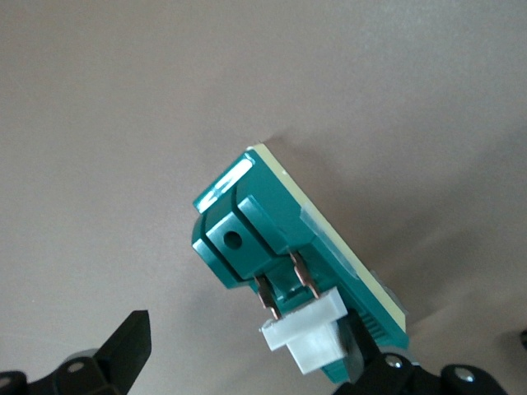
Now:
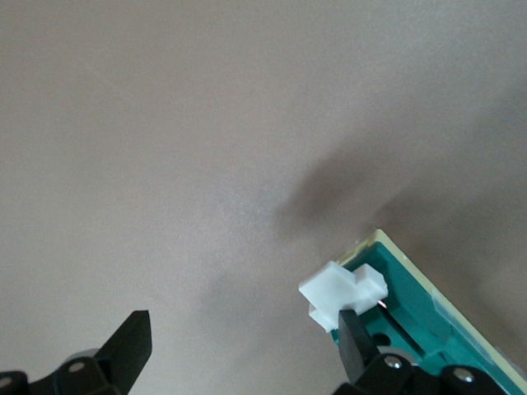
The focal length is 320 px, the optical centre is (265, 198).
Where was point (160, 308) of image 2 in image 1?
[59, 242]
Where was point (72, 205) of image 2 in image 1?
out of view
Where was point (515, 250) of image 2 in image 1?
[387, 163]
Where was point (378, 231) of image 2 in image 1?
[260, 144]
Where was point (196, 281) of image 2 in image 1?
[92, 211]
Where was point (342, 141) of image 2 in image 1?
[227, 47]
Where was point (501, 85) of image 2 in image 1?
out of view
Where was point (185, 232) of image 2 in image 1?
[82, 155]
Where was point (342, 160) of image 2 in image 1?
[227, 68]
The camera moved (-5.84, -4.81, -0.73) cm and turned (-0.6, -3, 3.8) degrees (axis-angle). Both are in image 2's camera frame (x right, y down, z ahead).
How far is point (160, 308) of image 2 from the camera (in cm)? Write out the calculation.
In image 1: (59, 242)
Lens distortion: small
Without the rotation = (59, 242) rotated by (0.6, 3, -3.8) degrees = (85, 250)
Shift in x = 85 - 160 = -75 px
Pixels from centre = 85 - 265 = -180 px
Depth = (focal length * move right - pixels from centre * move ahead) / shift = (320 * (-5.84) - (-180) * (-0.73)) / (-75) = (-1868.8 - 131.4) / (-75) = -2000.2 / (-75) = 26.7 cm
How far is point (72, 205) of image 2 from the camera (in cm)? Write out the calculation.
In image 1: out of view, so can't triangulate
Depth ≈ 26.7 cm
